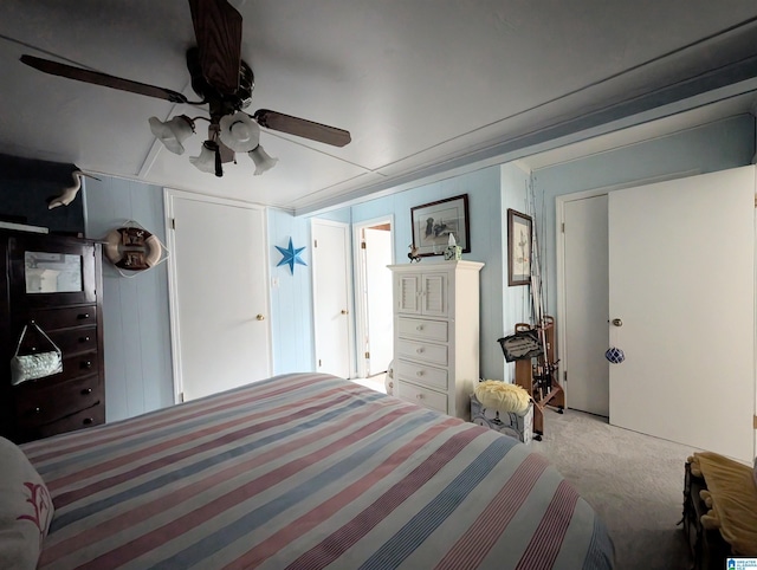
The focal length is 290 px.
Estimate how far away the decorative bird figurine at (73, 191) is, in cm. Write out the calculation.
Opposite edges: (48, 209), (92, 174)
Real span ≈ 36.3 cm
Apparent span = √((92 − 48)² + (209 − 174)²) = 56 px
Depth = focal length × real span ÷ apparent span = 290 × 36.3 ÷ 56 = 188.0 cm
